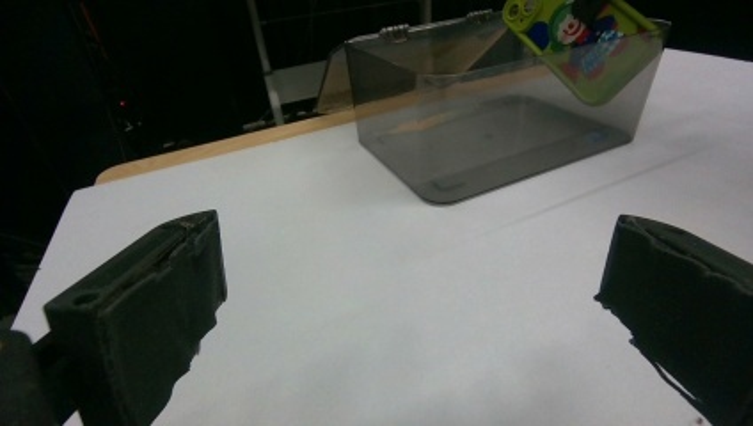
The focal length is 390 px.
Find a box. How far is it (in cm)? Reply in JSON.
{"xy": [475, 119], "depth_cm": 26.4}
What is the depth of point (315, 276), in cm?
24.6
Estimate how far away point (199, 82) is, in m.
1.585
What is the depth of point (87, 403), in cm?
5.8
